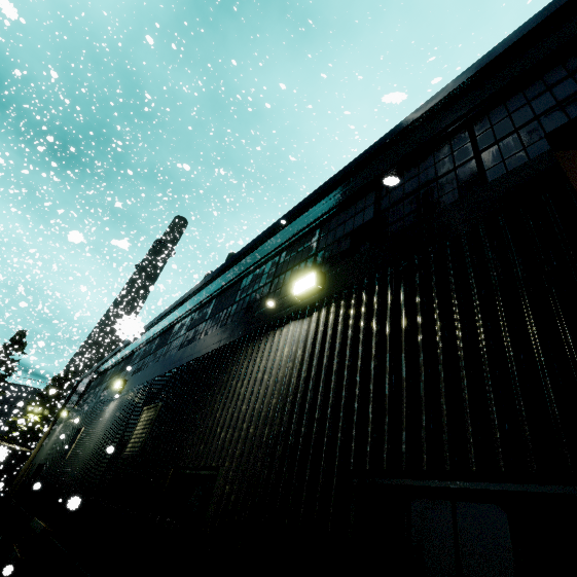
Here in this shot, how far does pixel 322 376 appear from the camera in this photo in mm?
3476

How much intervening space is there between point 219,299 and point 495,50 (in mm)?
6937

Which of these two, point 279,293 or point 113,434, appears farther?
point 113,434

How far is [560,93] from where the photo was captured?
3103mm

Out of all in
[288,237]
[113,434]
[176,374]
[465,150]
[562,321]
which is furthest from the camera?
[113,434]

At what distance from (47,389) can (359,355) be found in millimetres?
59396

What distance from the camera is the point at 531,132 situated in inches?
124

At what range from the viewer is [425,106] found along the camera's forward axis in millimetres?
4539

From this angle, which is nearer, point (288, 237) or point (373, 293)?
point (373, 293)

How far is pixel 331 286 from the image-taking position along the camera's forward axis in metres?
4.26

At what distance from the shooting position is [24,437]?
1798 inches

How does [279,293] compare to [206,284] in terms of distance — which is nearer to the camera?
[279,293]

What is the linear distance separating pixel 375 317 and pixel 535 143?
7.44 feet

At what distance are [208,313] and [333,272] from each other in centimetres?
487

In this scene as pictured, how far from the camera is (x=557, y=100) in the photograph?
3077mm

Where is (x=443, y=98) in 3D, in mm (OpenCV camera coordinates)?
(2124, -2601, 4329)

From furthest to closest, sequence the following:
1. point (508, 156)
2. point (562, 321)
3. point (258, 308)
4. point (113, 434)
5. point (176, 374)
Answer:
point (113, 434) → point (176, 374) → point (258, 308) → point (508, 156) → point (562, 321)

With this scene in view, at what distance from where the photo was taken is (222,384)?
17.2 ft

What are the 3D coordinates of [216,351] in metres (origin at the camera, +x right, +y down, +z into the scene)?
(-1.33, 1.16, 6.19)

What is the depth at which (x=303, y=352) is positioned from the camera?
3.97 metres

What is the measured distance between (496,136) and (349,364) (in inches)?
118

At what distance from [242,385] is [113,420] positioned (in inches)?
262

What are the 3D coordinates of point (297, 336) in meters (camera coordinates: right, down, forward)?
(0.12, 0.62, 4.26)
